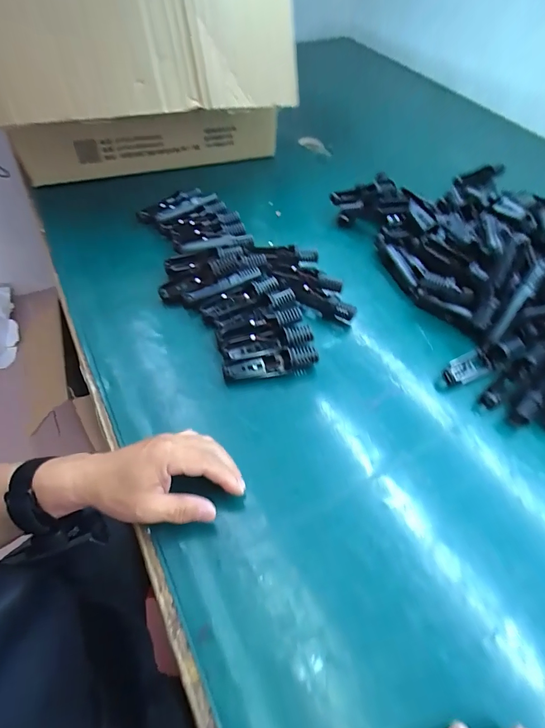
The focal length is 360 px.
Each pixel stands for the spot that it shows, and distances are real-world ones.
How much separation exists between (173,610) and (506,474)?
378 mm

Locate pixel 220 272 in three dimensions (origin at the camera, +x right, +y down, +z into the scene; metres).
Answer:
(-0.075, -0.132, 0.523)

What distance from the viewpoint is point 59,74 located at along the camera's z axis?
0.401 m

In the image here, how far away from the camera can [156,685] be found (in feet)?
1.535

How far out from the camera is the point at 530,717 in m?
0.290

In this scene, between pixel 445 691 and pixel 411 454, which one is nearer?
pixel 445 691

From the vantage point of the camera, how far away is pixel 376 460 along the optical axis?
415 millimetres

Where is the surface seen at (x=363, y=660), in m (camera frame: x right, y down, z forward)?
(0.075, 0.243, 0.298)

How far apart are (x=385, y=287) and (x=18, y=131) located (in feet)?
2.196

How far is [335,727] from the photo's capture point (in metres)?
0.276

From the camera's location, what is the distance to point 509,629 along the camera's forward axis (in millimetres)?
329

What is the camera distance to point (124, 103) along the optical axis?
521 mm

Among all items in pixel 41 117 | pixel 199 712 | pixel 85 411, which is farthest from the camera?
pixel 85 411

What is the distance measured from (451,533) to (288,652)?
7.84 inches

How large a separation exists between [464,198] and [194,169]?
0.535 meters

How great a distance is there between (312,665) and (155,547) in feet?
0.557

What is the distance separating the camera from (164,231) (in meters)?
0.618

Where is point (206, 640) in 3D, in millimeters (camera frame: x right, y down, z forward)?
(-56, 236, 310)

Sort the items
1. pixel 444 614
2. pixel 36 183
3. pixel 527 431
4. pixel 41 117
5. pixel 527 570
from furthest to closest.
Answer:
pixel 36 183
pixel 41 117
pixel 527 431
pixel 527 570
pixel 444 614

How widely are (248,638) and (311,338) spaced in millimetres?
330

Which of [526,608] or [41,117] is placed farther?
[41,117]

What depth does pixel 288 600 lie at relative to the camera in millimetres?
326
